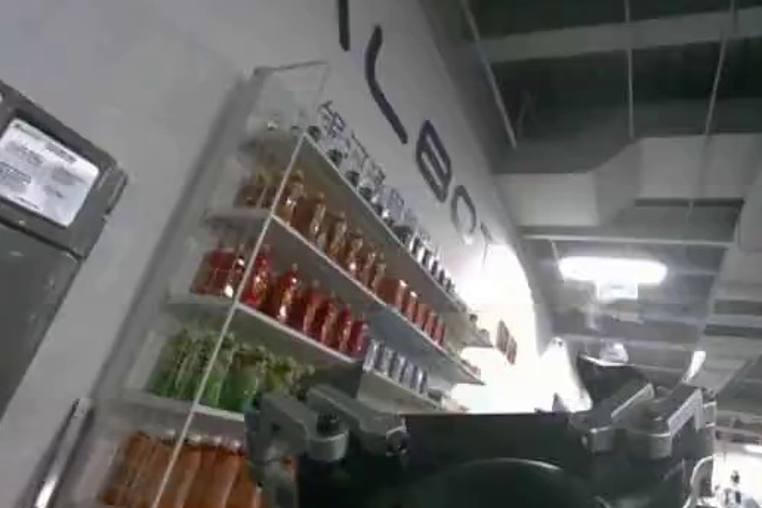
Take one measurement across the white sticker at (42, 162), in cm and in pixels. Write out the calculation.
Physical span ≈ 8.3 cm
Endpoints: (22, 205), (54, 140)
Span in pixels = √((54 − 22)² + (205 − 140)²) = 72 px
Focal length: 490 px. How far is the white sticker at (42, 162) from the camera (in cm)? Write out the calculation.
Depth = focal length × physical span ÷ span in pixels = 490 × 8.3 ÷ 72 = 56.5 cm
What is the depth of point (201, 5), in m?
1.732
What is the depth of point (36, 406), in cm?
131.9
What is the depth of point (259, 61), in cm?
199.3
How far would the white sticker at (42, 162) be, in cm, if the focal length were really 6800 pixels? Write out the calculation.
Depth = focal length × physical span ÷ span in pixels = 6800 × 8.3 ÷ 72 = 783.9 cm
